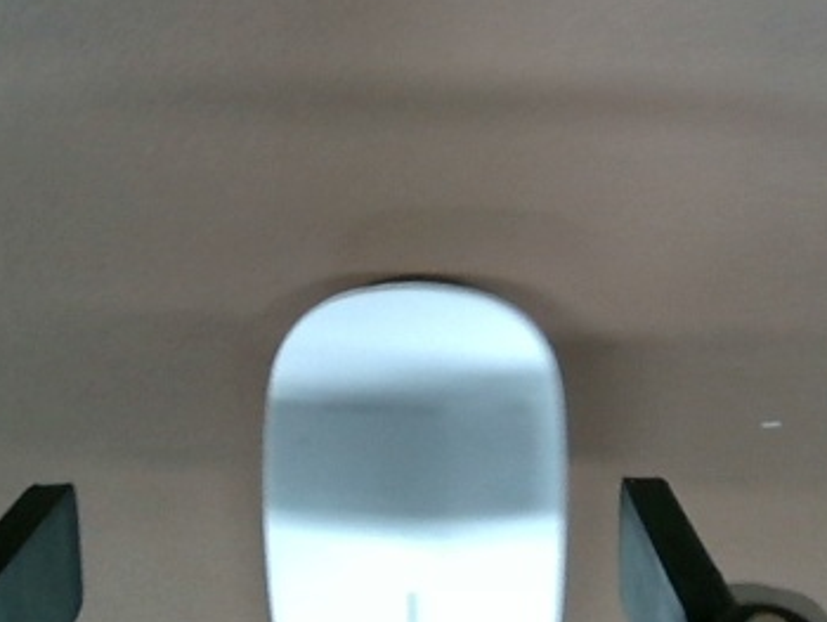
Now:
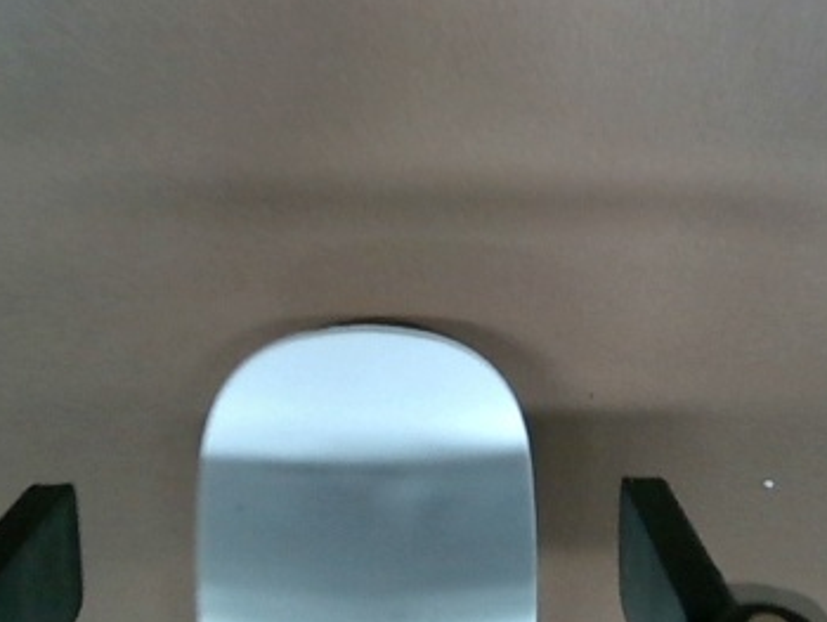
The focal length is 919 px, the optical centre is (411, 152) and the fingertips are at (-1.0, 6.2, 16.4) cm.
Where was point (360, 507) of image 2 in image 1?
[408, 439]
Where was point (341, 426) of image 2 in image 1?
[392, 369]
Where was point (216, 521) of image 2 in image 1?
[281, 453]
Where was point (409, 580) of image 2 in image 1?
[452, 501]
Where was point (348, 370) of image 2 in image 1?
[398, 318]
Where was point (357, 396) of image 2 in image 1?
[407, 342]
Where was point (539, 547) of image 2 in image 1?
[564, 471]
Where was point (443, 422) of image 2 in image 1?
[482, 360]
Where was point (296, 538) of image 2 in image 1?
[353, 467]
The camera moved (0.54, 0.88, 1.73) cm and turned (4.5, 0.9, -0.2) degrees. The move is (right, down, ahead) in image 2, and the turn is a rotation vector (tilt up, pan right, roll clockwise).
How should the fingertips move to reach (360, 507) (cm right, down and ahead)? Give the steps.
In image 1: (408, 439)
Lens distortion: small
Without the rotation = (408, 439) rotated by (-4.5, -0.9, 0.2) degrees = (392, 520)
Parallax in x = 392 - 360 = 32 px
Pixels from centre = 392 - 411 = -19 px
Depth = (focal length * move right - pixels from centre * move ahead) / parallax = (919 * 0.54 - (-19) * 1.73) / 32 = (496.26 - (-32.87)) / 32 = 529.13 / 32 = 16.5 cm
Right of the camera = (x - centre x) * depth / focal length = (360 - 411) * 16.5 / 919 = -0.9 cm
Down from the camera = (y - centre y) * depth / focal length = (507 - 152) * 16.5 / 919 = 6.4 cm
From the fingertips = (right, down, depth) - fingertips = (-0.9, 6.4, 16.5) - (-1.0, 6.2, 16.4) = (0.1, 0.2, 0.1) cm
Would the fingertips close on that exact spot? yes
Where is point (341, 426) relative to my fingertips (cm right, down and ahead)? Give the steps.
In image 1: (392, 369)
Lens distortion: small
Without the rotation = (392, 369) rotated by (-4.5, -0.9, 0.2) degrees = (376, 447)
Parallax in x = 376 - 341 = 35 px
Pixels from centre = 376 - 411 = -35 px
Depth = (focal length * move right - pixels from centre * move ahead) / parallax = (919 * 0.54 - (-35) * 1.73) / 35 = (496.26 - (-60.55)) / 35 = 556.81 / 35 = 15.9 cm
Right of the camera = (x - centre x) * depth / focal length = (341 - 411) * 15.9 / 919 = -1.2 cm
Down from the camera = (y - centre y) * depth / focal length = (426 - 152) * 15.9 / 919 = 4.7 cm
From the fingertips = (right, down, depth) - fingertips = (-1.2, 4.7, 15.9) - (-1.0, 6.2, 16.4) = (-0.2, -1.5, -0.5) cm
Would the fingertips close on that exact spot? maybe
